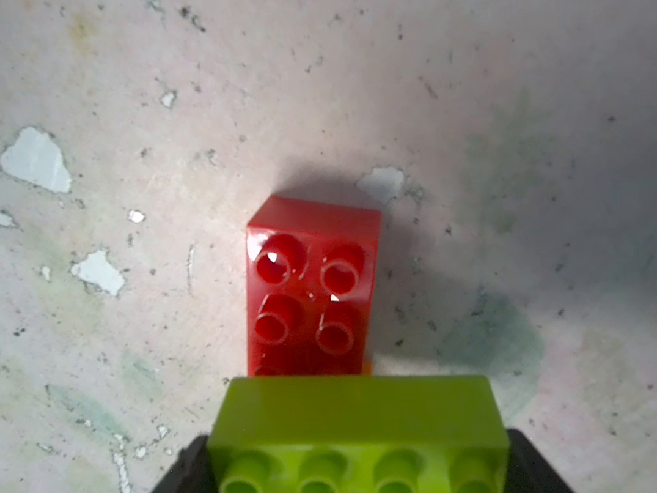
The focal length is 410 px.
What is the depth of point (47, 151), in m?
0.121
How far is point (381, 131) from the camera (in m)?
0.109
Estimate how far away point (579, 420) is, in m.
0.133
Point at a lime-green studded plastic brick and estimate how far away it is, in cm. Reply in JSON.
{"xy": [343, 459], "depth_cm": 7.9}
